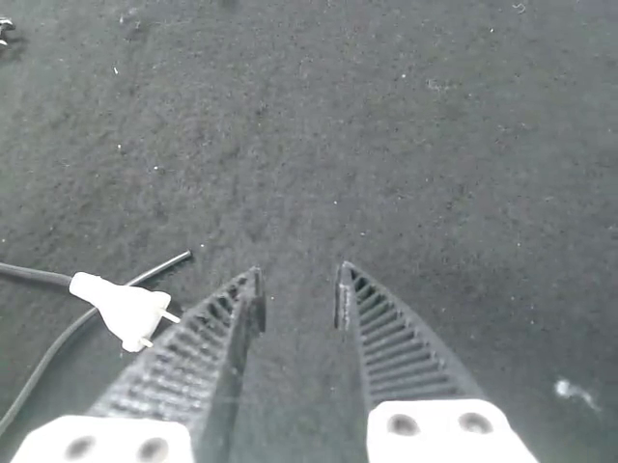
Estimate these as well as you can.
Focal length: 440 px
Query: What depth does the camera see the point at <279, 339> at?
Result: Estimated at 0.169 m.
Query: What depth does the camera see the point at <377, 16> at?
Result: Estimated at 0.212 m.
Query: What depth does the camera see the point at <414, 378> at?
Result: Estimated at 0.089 m.
Query: What depth does the camera see the point at <506, 23> at?
Result: Estimated at 0.200 m.
